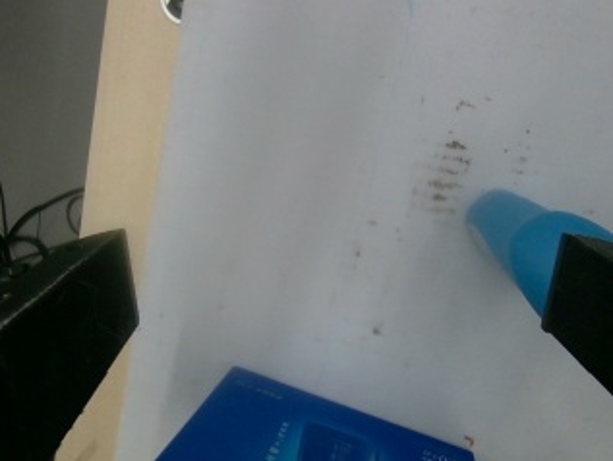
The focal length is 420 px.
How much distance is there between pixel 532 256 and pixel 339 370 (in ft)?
0.812

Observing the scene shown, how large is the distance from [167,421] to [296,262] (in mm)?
239

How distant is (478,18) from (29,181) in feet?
4.252

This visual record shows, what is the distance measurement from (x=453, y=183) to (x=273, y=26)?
207 mm

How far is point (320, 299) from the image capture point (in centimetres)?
39.9

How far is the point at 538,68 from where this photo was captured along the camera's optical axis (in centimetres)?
33.2

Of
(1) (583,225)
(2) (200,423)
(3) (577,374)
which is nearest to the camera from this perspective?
(1) (583,225)

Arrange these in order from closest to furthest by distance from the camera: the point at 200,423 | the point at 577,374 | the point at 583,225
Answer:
the point at 583,225 < the point at 200,423 < the point at 577,374

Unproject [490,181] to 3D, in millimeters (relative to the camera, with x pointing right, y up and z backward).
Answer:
(153, 41, -353)

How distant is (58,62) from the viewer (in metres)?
1.135

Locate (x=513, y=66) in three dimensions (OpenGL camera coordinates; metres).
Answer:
(0.164, 0.130, -0.335)

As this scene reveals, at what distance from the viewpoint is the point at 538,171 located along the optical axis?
0.344 metres

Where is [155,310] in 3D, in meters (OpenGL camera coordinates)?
(-0.158, -0.084, -0.436)

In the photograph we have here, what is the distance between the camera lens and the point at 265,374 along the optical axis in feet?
1.387

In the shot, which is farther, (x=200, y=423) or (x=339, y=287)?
(x=339, y=287)

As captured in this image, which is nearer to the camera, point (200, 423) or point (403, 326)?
point (200, 423)

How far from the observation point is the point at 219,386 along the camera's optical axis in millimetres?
388

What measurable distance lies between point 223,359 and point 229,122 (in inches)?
9.30

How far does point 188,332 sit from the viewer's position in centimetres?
43.2

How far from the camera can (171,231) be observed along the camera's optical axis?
1.371ft

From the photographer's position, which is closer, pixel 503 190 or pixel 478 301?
pixel 503 190

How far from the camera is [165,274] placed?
1.401 ft
